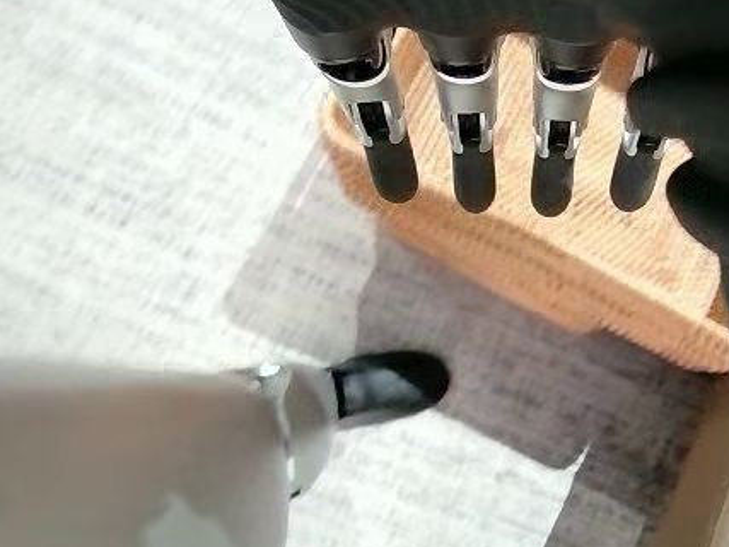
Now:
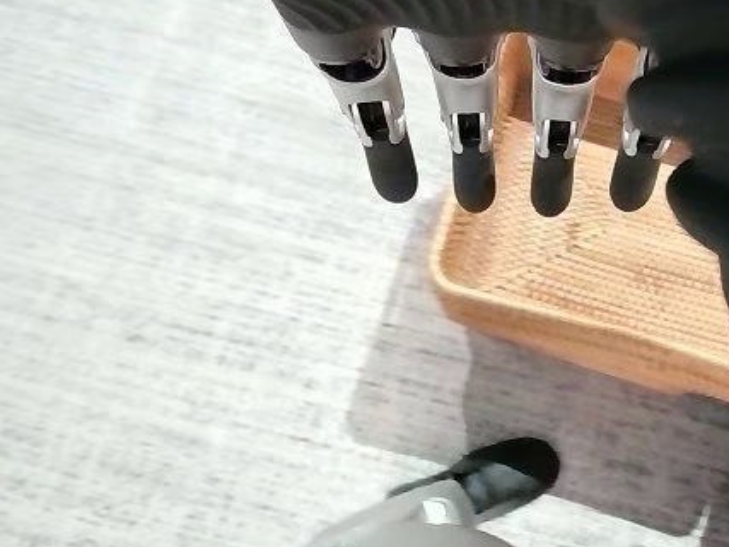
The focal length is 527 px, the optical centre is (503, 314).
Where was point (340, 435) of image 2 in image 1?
[215, 313]
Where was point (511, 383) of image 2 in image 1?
[412, 293]
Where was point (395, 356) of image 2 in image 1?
[291, 243]
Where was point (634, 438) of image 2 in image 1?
[529, 369]
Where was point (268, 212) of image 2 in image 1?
[175, 62]
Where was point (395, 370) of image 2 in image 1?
[289, 257]
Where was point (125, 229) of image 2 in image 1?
[4, 47]
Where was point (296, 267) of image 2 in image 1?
[196, 127]
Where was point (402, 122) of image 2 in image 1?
on the gripper
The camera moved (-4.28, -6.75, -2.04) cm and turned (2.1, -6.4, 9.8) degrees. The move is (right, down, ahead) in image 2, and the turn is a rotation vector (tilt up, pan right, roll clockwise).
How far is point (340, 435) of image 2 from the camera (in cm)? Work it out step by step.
Match in image 1: (215, 313)
Lens distortion: small
With the camera's turn undone = (215, 313) rotated by (-2.1, 6.4, -9.8) degrees = (292, 374)
Disparity in y = 374 − 435 = -61 px
Pixels from centre = 374 − 314 = 60 px
Depth = (focal length × move down − pixels from centre × move ahead) / disparity = (527 × (-6.75) − 60 × (-2.04)) / (-61) = (-3557.25 − (-122.4)) / (-61) = -3434.85 / (-61) = 56.3 cm
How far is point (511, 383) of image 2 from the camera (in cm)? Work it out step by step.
Match in image 1: (412, 293)
Lens distortion: small
With the camera's turn undone = (412, 293) rotated by (-2.1, 6.4, -9.8) degrees = (471, 323)
Disparity in y = 323 − 383 = -60 px
Pixels from centre = 323 − 314 = 9 px
Depth = (focal length × move down − pixels from centre × move ahead) / disparity = (527 × (-6.75) − 9 × (-2.04)) / (-60) = (-3557.25 − (-18.36)) / (-60) = -3538.89 / (-60) = 59.0 cm
